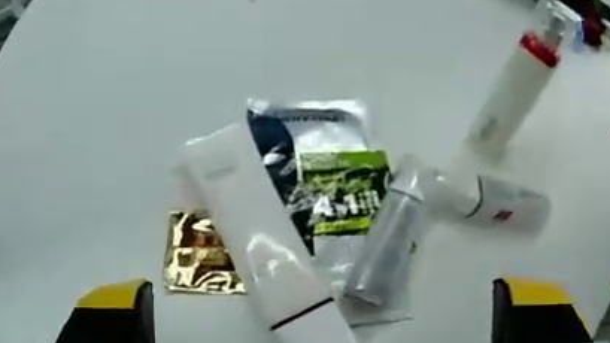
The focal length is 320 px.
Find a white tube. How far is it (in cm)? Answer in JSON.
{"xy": [291, 297], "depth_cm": 16.3}
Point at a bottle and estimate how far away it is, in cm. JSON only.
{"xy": [533, 61], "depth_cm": 20.3}
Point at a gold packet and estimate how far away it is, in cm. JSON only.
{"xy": [199, 266], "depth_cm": 19.4}
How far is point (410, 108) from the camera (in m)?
0.322
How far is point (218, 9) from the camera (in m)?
0.422
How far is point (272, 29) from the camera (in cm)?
39.3
